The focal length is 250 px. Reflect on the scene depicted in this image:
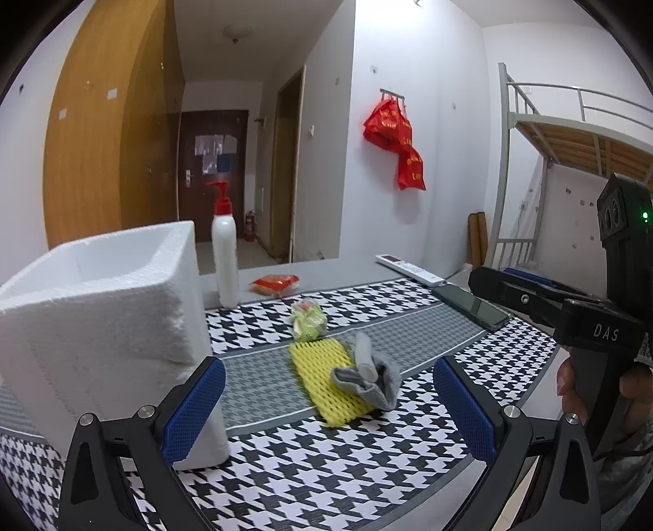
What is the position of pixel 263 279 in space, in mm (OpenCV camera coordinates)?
(-119, -8, 447)

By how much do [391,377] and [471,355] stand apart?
16.9 centimetres

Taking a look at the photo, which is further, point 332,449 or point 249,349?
point 249,349

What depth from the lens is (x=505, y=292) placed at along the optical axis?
11.2cm

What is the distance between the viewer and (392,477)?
0.153 meters

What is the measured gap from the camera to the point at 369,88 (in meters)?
1.163

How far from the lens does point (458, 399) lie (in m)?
0.082

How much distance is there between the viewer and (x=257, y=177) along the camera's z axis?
3.281 m

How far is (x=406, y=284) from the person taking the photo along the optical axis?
52.1 cm

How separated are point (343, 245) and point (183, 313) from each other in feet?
4.712

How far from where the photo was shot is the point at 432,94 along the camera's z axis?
1.346 metres

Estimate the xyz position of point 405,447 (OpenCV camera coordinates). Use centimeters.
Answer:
(6.8, 14.4, 18.1)

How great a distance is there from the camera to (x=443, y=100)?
1.403 metres

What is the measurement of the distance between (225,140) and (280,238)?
1850 mm

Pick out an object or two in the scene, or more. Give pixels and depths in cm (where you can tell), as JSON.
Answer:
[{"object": "small green crumpled bag", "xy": [308, 321], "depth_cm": 31.8}, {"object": "grey sock", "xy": [369, 377], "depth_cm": 21.2}, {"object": "yellow foam net", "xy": [326, 375]}, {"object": "white foam box", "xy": [97, 326]}]

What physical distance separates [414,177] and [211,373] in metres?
1.650

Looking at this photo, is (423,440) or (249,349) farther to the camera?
(249,349)

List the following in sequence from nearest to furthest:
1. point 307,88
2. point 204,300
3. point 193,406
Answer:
point 193,406 < point 204,300 < point 307,88
